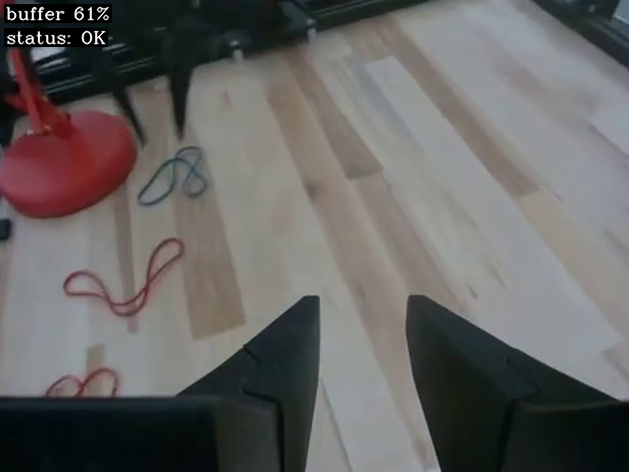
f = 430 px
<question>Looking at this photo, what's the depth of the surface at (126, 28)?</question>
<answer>Estimated at 29.6 centimetres.</answer>
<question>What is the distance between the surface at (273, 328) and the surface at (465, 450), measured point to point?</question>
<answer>I'd say 4.1 centimetres.</answer>
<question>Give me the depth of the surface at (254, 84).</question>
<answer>The depth is 54.8 centimetres.</answer>
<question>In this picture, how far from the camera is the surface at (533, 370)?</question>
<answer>Somewhere near 6.7 centimetres.</answer>
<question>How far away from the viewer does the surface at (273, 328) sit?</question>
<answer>Depth: 8.5 centimetres.</answer>
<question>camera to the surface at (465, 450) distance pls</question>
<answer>Around 7.3 centimetres.</answer>
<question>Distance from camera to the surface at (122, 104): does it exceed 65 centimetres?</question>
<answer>no</answer>
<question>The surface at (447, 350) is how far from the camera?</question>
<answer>That's 7.9 centimetres.</answer>
